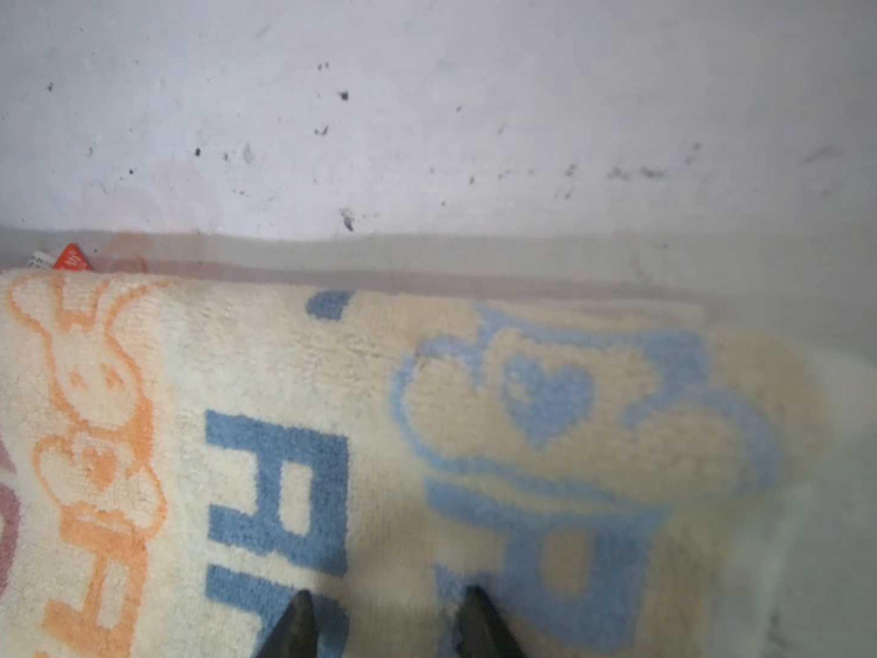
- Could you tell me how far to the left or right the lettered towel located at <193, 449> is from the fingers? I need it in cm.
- Left: 4.9 cm.
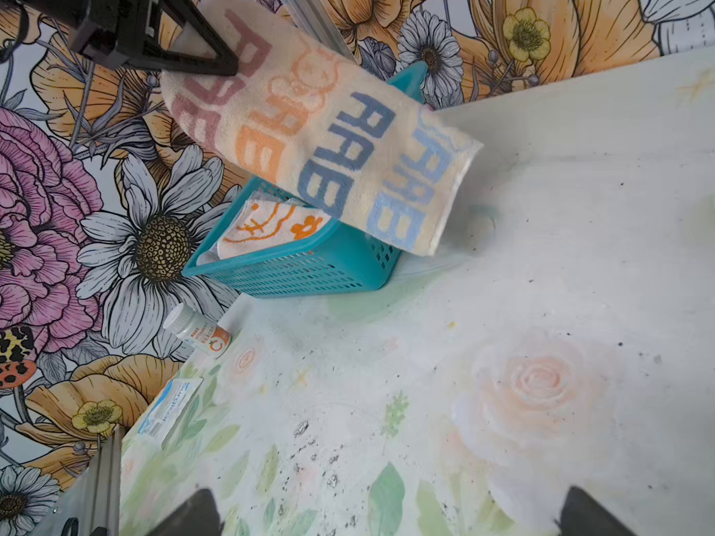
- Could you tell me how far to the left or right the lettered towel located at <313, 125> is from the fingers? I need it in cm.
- Left: 5.8 cm.
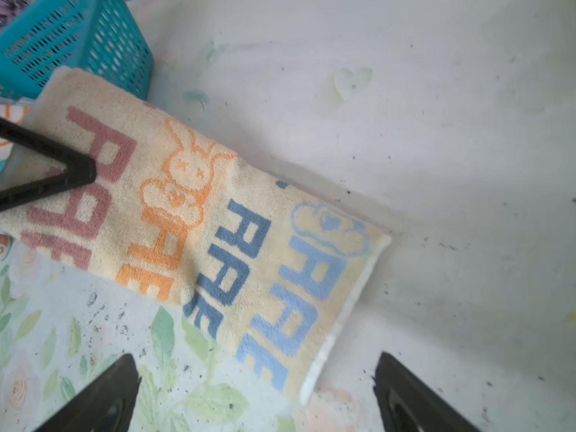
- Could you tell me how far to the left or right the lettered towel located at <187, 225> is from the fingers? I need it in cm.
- Left: 5.4 cm.
